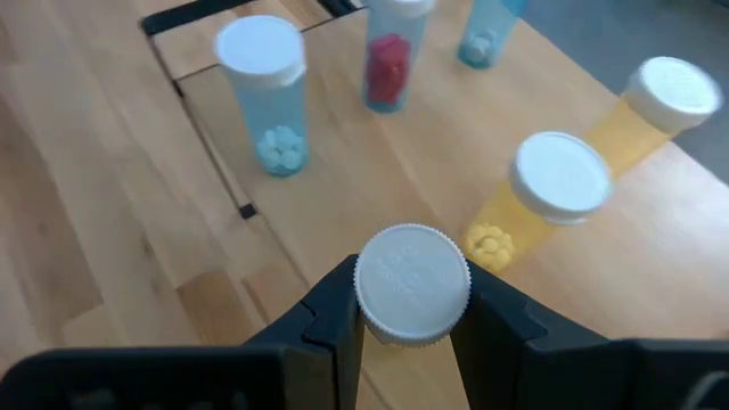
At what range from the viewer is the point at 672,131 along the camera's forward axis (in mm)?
123

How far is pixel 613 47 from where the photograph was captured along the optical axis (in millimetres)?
1769

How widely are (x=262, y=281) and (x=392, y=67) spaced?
0.653 ft

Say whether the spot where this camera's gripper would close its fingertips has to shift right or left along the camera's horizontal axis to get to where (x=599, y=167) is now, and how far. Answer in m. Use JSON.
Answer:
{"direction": "right", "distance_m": 0.052}

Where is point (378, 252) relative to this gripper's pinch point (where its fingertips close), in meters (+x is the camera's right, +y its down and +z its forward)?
(-0.009, -0.008, -0.024)

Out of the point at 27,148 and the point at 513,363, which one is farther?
the point at 27,148

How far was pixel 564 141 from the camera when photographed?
0.104 meters

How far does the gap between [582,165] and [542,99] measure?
117mm

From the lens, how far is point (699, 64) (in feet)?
5.766

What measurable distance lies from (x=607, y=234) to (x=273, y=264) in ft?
0.748

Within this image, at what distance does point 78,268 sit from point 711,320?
1.267 ft

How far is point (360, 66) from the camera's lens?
198 millimetres

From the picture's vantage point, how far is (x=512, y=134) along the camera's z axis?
18.7cm

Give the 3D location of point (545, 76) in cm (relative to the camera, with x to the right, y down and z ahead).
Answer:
(9.8, -7.3, 20.9)

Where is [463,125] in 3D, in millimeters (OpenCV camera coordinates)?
(46, -40, 186)

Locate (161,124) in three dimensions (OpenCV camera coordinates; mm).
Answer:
(-199, -76, 345)

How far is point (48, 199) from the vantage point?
0.300 metres

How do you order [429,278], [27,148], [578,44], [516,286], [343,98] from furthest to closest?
[578,44] → [27,148] → [343,98] → [516,286] → [429,278]

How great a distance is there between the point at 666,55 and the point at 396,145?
2.242m

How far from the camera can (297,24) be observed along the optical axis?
42.3 centimetres

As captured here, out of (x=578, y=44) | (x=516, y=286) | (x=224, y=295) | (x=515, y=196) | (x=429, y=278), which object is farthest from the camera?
(x=578, y=44)

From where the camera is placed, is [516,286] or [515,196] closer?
[515,196]

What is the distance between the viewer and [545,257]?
158 millimetres

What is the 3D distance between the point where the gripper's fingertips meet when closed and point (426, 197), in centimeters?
6.2

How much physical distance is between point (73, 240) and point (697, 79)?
1.273ft

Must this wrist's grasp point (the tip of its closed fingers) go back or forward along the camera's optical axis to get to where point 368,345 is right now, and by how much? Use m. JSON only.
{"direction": "forward", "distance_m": 0.025}

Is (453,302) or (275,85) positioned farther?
(275,85)
